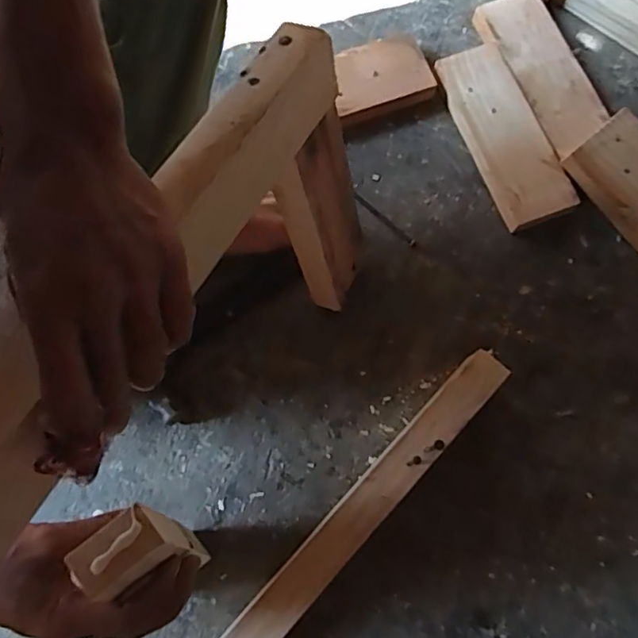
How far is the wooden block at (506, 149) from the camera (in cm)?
59.9
